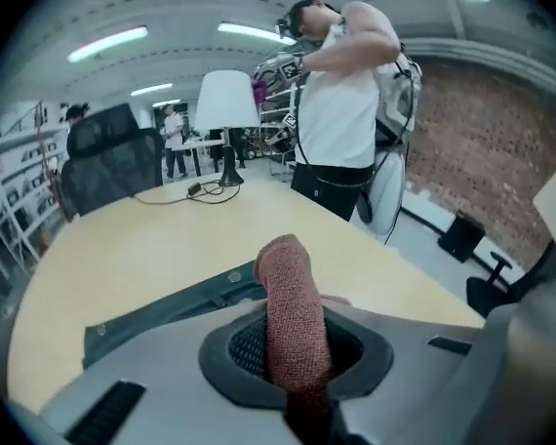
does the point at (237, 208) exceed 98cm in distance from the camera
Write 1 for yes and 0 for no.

0

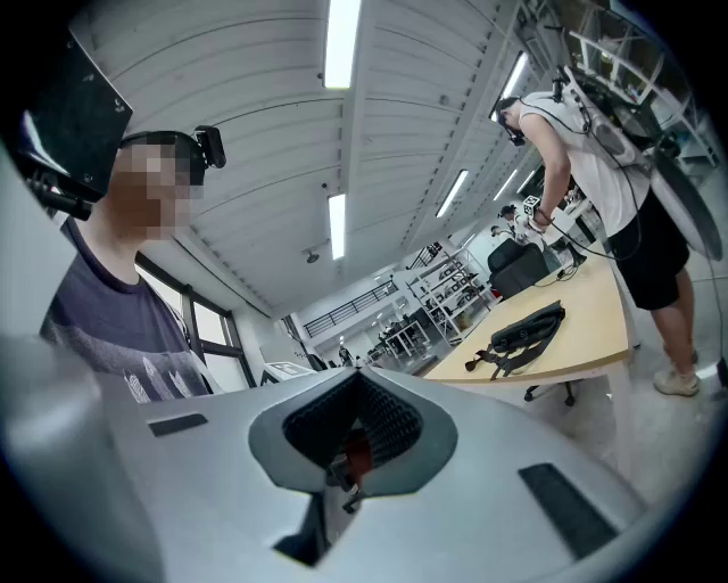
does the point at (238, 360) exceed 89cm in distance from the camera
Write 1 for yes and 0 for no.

1

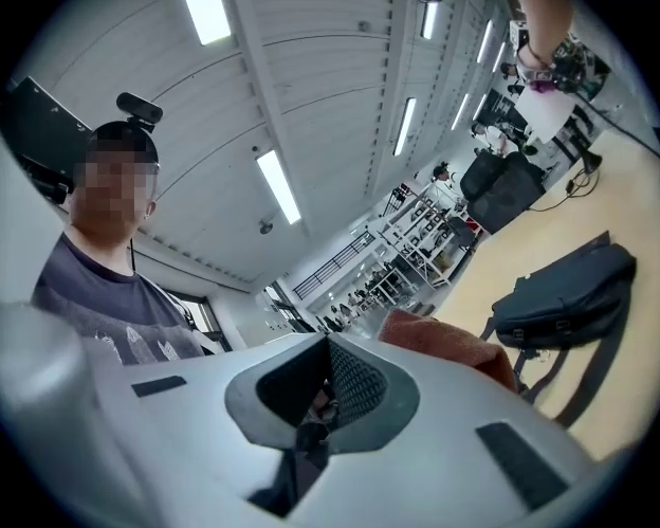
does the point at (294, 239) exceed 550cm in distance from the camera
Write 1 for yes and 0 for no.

0

